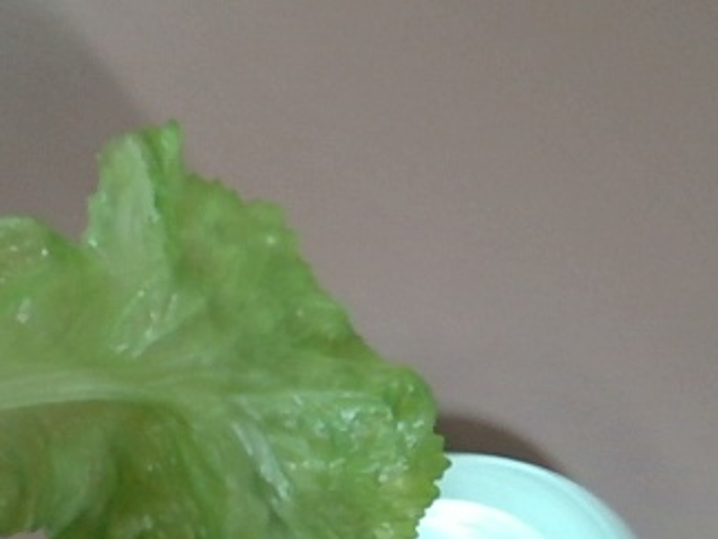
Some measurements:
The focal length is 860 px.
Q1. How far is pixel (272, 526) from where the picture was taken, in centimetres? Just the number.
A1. 15.5

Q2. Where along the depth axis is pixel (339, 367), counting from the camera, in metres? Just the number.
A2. 0.164

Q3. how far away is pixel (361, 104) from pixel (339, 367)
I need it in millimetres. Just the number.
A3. 203

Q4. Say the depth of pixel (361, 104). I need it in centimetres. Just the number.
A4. 35.0

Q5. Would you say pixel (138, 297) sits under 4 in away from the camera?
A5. no

